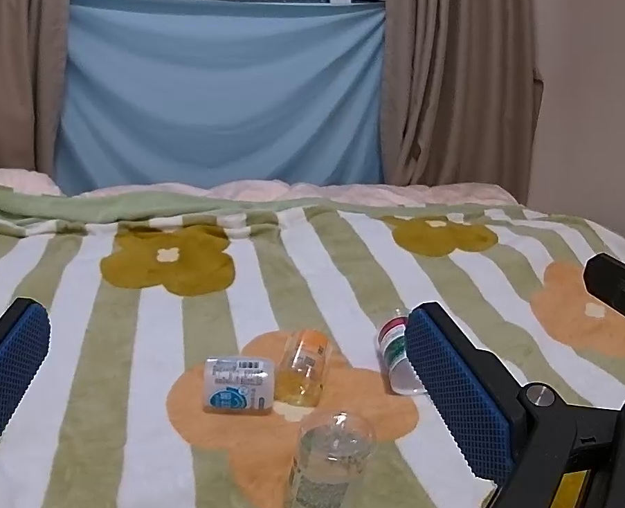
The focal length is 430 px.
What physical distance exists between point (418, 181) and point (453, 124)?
231 mm

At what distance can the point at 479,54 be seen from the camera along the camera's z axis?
1.301 m

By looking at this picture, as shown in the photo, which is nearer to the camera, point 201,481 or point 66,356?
point 201,481

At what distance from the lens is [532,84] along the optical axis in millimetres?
1290

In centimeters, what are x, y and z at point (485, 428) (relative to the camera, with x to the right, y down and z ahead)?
(3.7, 3.7, 7.9)

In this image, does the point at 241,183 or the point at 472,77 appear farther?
the point at 472,77

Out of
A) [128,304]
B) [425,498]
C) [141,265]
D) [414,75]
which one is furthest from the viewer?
[414,75]

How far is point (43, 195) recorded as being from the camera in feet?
2.579

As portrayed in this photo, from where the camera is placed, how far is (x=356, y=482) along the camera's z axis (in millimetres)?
314

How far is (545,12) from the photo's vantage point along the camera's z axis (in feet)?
3.829

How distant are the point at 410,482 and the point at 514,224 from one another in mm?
746

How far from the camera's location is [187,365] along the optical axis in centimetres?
52.2

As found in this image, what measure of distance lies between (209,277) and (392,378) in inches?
14.40

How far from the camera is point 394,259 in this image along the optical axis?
31.06 inches

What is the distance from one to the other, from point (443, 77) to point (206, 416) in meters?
1.239

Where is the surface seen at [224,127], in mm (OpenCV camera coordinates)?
(-273, -400, 1283)

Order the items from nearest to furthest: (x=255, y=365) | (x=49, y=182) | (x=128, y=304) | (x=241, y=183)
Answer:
1. (x=255, y=365)
2. (x=128, y=304)
3. (x=49, y=182)
4. (x=241, y=183)

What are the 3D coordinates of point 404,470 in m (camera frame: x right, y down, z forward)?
(0.103, 0.223, 0.392)

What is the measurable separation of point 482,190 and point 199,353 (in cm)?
109.1

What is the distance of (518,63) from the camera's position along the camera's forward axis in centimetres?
130.7

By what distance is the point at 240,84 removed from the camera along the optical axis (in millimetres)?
1249

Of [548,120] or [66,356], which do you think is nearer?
[66,356]

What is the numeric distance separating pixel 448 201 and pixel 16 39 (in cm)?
129.1
